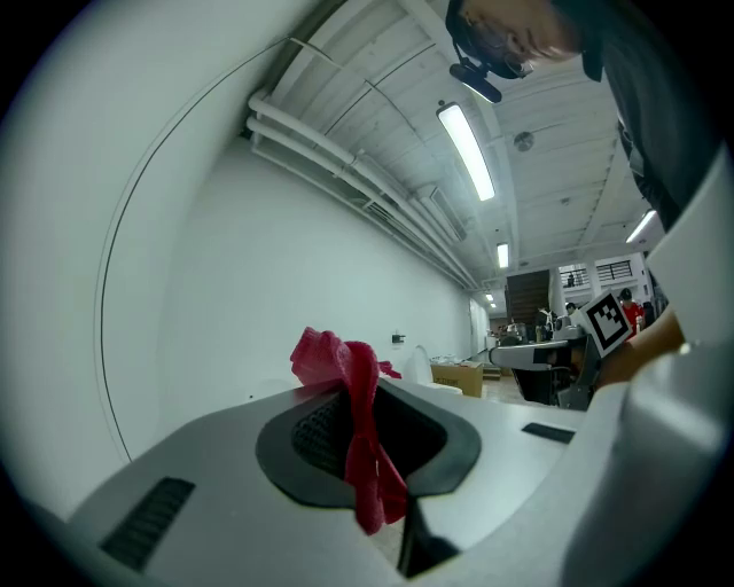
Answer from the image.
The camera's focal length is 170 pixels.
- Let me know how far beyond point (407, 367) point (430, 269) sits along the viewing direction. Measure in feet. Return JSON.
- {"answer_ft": 3.1}
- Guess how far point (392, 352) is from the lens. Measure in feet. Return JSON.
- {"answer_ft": 6.4}
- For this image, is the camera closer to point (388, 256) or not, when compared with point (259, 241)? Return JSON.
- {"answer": false}
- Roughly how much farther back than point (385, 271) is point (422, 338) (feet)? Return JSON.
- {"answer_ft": 1.3}
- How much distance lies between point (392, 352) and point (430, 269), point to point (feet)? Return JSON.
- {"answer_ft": 6.0}
